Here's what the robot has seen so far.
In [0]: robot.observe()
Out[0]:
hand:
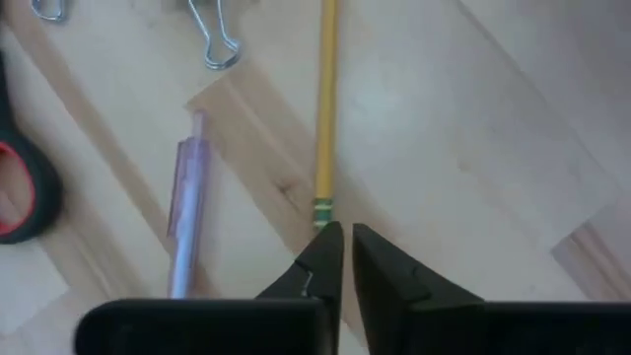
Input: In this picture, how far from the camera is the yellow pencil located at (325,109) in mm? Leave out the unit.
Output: 144
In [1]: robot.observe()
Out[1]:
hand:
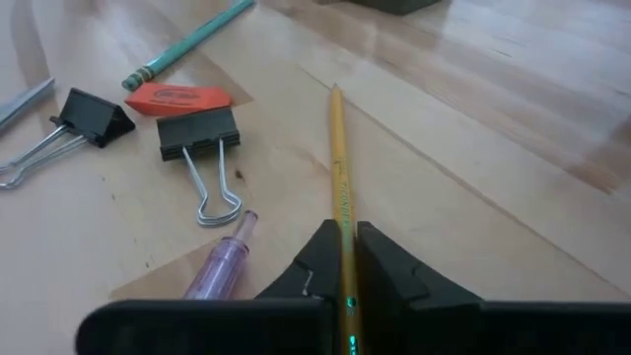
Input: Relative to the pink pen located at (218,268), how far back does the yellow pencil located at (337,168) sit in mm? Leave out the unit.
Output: 37
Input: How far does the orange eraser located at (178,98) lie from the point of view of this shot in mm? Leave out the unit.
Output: 176
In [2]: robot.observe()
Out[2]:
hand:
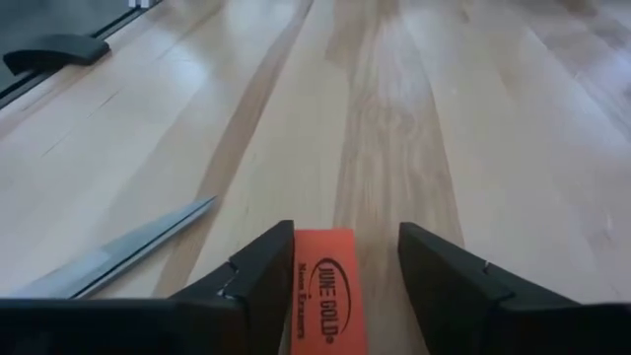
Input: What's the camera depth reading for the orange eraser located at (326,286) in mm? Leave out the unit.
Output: 95
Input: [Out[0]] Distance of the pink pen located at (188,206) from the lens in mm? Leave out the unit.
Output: 141
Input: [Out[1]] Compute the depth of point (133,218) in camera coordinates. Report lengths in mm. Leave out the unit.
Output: 135
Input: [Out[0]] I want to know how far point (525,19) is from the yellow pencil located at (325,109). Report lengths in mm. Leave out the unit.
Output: 104
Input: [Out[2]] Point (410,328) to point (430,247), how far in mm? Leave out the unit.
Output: 27
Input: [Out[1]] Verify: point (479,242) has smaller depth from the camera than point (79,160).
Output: yes
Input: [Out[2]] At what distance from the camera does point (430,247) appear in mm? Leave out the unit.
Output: 84
